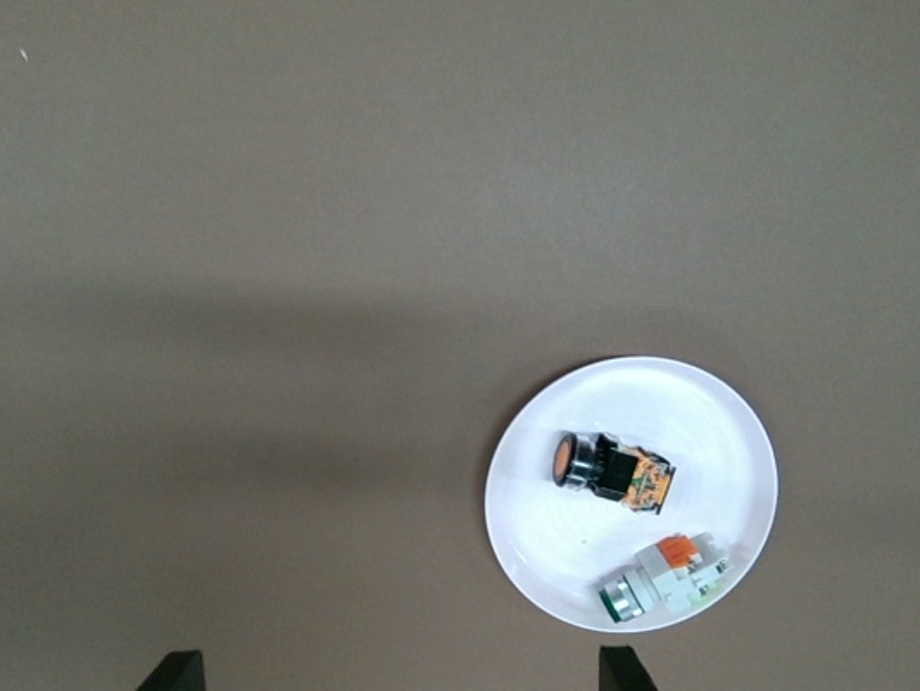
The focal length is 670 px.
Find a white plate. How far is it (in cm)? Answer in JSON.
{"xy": [563, 543], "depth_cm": 44.3}
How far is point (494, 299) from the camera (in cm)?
41.2
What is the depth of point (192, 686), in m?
0.141
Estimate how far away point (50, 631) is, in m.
0.464
